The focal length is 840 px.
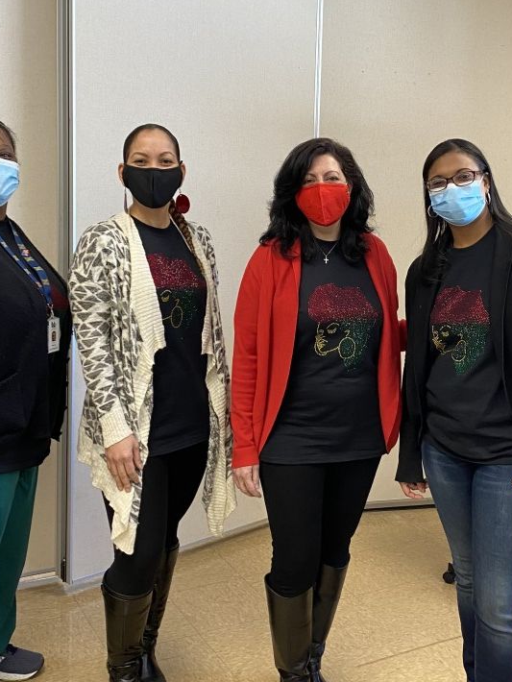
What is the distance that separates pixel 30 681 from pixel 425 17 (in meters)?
2.93

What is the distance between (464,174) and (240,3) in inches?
61.0

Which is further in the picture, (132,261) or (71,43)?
(71,43)

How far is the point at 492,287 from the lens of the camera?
6.30ft

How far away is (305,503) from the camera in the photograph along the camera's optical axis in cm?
210

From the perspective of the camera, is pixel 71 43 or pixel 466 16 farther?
pixel 466 16

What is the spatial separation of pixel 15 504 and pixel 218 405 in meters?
0.63

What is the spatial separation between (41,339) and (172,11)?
55.9 inches

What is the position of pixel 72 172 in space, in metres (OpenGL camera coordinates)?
(-0.62, 0.57, -2.79)

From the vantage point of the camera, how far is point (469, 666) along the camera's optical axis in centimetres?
226

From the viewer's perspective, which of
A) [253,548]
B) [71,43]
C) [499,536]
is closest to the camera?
[499,536]

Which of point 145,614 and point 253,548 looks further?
point 253,548

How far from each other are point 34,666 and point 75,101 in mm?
1757

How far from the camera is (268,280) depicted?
2.07 m

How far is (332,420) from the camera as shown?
2.08m

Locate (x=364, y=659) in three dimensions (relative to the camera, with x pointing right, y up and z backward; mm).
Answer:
(336, -973, -2682)

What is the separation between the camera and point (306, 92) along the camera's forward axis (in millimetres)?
3359

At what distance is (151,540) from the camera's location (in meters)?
2.19

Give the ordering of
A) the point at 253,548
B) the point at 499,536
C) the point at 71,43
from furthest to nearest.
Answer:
the point at 253,548
the point at 71,43
the point at 499,536

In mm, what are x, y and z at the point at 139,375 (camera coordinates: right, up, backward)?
(-284, -81, -2081)

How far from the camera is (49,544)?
3132 mm

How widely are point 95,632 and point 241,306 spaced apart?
4.35 feet

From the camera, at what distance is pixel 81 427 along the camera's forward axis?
7.18ft
